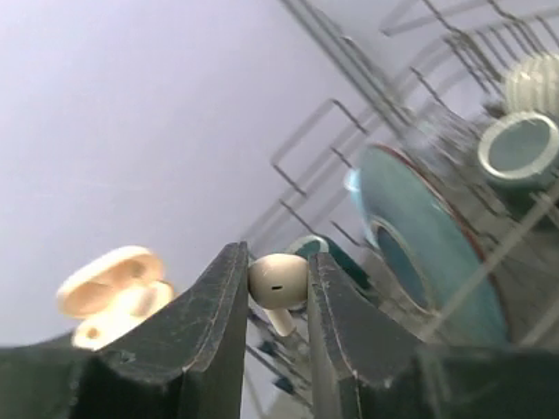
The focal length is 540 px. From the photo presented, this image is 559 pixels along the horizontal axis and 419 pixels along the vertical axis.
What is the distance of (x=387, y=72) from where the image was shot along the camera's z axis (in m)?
0.914

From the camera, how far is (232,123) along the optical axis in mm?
808

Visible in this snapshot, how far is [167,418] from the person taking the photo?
0.161 feet

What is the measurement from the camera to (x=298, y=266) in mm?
144

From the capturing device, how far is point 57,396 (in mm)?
32

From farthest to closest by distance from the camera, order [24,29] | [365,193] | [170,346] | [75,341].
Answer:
[24,29], [365,193], [75,341], [170,346]

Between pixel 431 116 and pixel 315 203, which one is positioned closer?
pixel 431 116

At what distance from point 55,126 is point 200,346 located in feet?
2.237

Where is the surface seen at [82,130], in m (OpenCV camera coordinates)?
(-0.258, -0.104, 0.707)

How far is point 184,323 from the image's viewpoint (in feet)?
0.304

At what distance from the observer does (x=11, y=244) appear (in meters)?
0.660

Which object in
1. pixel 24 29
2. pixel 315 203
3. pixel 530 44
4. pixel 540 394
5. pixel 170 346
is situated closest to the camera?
pixel 540 394

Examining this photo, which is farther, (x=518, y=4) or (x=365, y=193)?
(x=518, y=4)

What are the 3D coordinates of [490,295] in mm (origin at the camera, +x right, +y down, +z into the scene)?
(145, 59, 369)

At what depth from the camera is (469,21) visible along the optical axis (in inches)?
28.18

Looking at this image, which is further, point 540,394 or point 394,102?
point 394,102

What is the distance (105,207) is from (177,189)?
0.330 ft

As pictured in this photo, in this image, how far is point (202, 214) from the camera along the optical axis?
0.772 m

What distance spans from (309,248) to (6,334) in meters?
0.379

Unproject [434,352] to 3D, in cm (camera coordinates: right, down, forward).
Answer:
(1.0, 0.9, 3.4)

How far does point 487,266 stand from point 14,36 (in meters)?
0.627

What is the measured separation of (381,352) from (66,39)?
28.90 inches

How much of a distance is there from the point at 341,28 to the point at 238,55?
192 mm
